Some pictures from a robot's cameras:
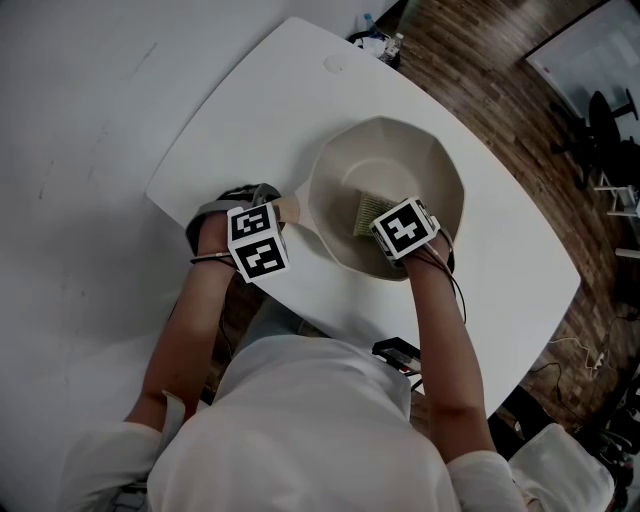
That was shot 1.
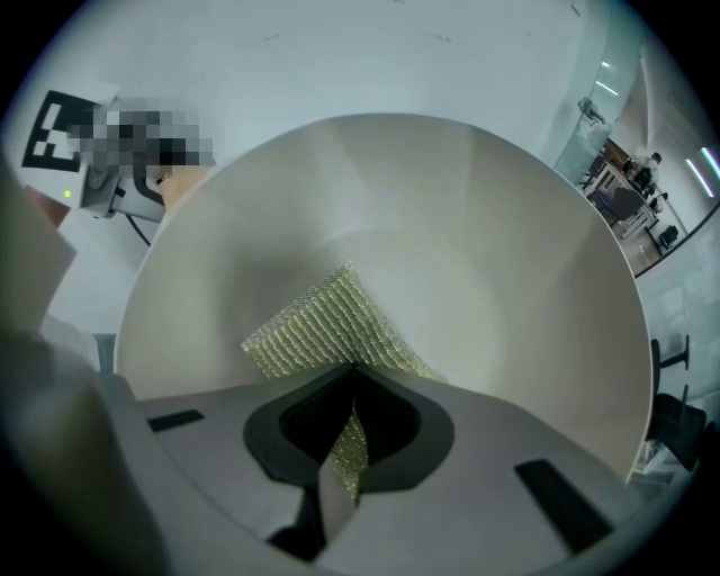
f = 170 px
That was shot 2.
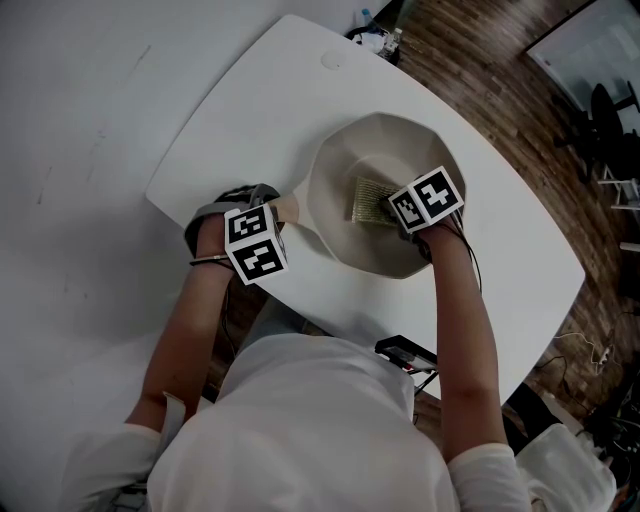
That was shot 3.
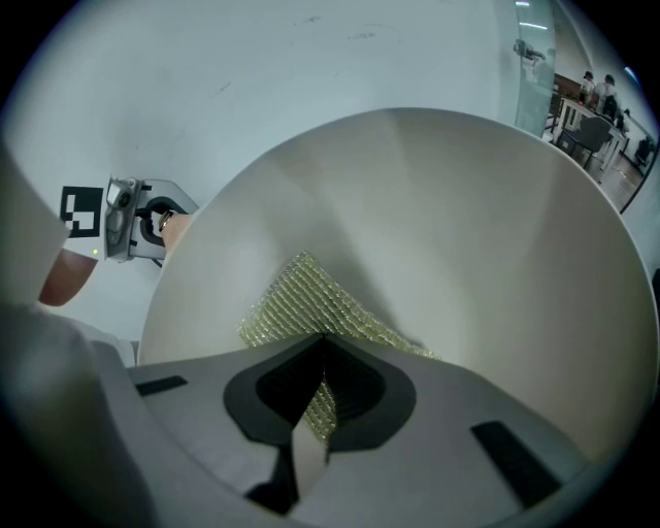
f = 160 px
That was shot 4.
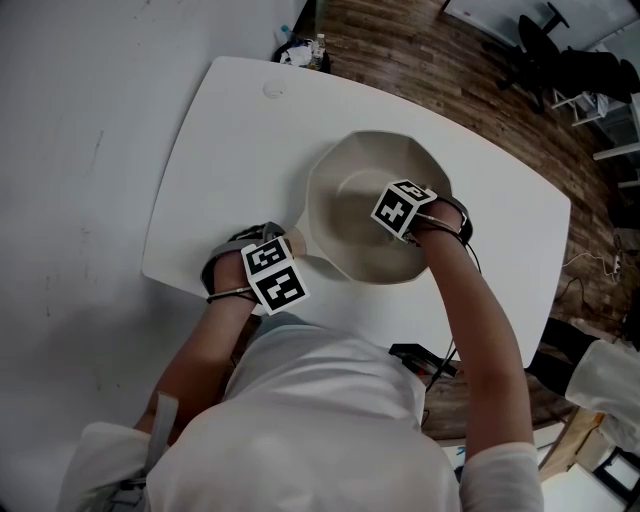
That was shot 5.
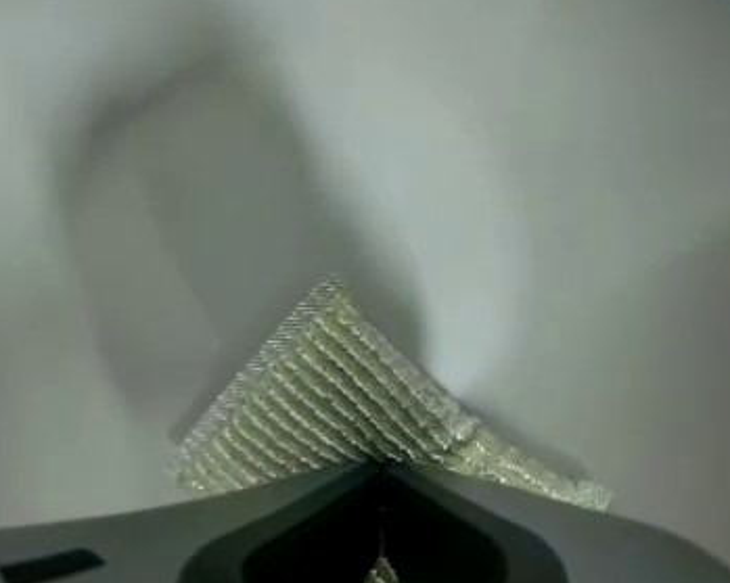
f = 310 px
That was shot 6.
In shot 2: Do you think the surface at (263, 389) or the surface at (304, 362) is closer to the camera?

surface at (263, 389)

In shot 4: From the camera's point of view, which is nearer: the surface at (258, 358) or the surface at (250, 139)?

surface at (258, 358)

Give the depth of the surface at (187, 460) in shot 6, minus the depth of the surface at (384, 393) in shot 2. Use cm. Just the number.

4.4

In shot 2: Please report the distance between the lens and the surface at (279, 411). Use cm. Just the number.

5.0

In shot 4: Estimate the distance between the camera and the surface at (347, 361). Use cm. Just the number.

7.9

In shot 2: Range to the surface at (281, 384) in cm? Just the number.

7.3

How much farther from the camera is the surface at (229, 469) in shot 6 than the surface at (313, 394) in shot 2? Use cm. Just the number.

5.1

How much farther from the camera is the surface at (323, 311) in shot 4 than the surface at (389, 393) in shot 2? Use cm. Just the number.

5.4

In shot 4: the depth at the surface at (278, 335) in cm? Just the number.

12.2

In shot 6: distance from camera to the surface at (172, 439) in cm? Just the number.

12.8

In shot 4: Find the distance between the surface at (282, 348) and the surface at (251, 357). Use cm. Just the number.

2.0

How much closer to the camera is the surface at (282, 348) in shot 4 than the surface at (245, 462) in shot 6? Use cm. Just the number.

3.7

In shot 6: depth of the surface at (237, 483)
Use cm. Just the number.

11.9

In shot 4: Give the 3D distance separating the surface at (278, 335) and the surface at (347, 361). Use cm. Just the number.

6.8

